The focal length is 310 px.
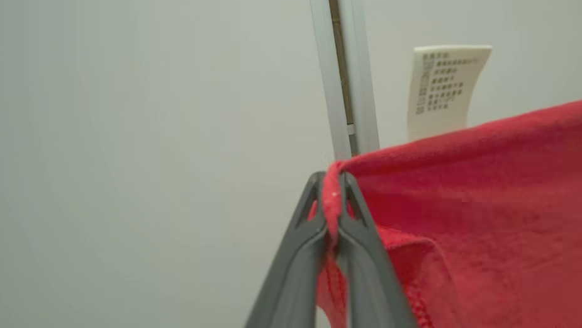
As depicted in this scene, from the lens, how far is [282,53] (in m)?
0.447

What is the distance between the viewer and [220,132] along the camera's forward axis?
45.2 centimetres

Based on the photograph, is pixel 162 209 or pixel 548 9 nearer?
pixel 162 209

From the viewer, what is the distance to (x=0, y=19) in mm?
390

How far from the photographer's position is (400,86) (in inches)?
19.70

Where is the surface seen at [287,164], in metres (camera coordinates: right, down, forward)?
(-0.005, 0.000, 0.469)

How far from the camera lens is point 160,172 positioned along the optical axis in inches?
17.56

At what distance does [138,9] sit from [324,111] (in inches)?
11.27

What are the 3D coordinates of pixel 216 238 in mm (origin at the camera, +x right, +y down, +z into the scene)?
(-109, 110, 464)

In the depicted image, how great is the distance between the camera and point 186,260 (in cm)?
46.0

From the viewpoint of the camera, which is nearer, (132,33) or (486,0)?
(132,33)

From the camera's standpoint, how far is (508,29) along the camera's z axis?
19.88 inches

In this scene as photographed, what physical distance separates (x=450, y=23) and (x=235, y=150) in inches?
16.28

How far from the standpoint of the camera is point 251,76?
44.6 centimetres

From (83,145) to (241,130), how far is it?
0.683 feet

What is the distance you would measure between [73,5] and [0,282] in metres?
0.388

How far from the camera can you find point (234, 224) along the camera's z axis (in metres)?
0.466

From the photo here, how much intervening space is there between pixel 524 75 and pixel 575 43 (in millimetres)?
132

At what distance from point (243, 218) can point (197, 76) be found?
0.215 metres

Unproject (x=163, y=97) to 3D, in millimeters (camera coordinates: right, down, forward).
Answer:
(-173, -91, 435)
